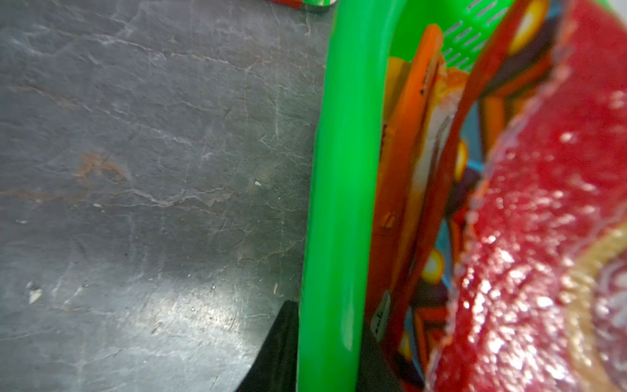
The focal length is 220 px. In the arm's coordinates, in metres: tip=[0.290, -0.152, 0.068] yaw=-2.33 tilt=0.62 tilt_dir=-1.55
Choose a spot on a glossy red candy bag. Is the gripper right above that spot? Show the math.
Glossy red candy bag: at (542, 221)
Going straight down, the gripper lands at: (277, 267)
Gap right in the picture ≈ 0.032 m
Gap up in the picture ≈ 0.045 m
Picture right, in the arm's axes = (cos(yaw), sin(yaw)) = (cos(-2.33), sin(-2.33)) = (-0.688, -0.725)
Picture up, in the arm's axes = (-sin(yaw), cos(yaw)) = (0.725, -0.688)
Move = gap right × picture right + gap up × picture up = 0.032 × (-0.688, -0.725) + 0.045 × (0.725, -0.688) = (0.011, -0.054) m
Target = tip + move = (0.290, -0.152) + (0.011, -0.054) = (0.301, -0.206) m
Distance to move = √(0.011² + (-0.054)²) = 0.055 m
Lined up (within 0.02 m)? 0.055 ≥ 0.02, so no
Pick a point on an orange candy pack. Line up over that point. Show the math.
Orange candy pack: at (410, 136)
Going straight down, the gripper lands at: (277, 267)
Gap right in the picture ≈ 0.047 m
Gap up in the picture ≈ 0.074 m
Picture right, in the arm's axes = (cos(yaw), sin(yaw)) = (cos(-2.33), sin(-2.33)) = (-0.688, -0.725)
Picture up, in the arm's axes = (-sin(yaw), cos(yaw)) = (0.725, -0.688)
Move = gap right × picture right + gap up × picture up = 0.047 × (-0.688, -0.725) + 0.074 × (0.725, -0.688) = (0.021, -0.085) m
Target = tip + move = (0.290, -0.152) + (0.021, -0.085) = (0.311, -0.237) m
Distance to move = √(0.021² + (-0.085)²) = 0.088 m
Lined up before moving (within 0.02 m)? 0.088 ≥ 0.02, so no
